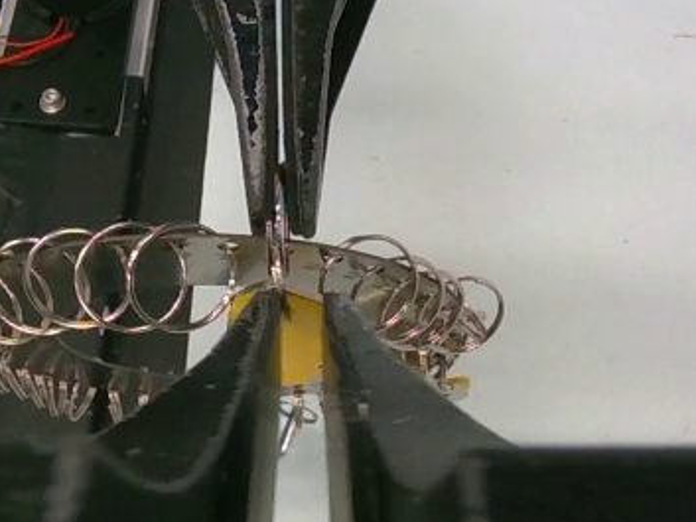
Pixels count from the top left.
farther object (the spot at (316, 477) | the spot at (123, 71)):
spot at (123, 71)
distance between the spot at (647, 345) and the spot at (316, 477) (meters):
0.192
closer to viewer the spot at (442, 292) vs the spot at (399, 404):
spot at (399, 404)
the spot at (513, 357) distance from viewpoint (meters):
0.411
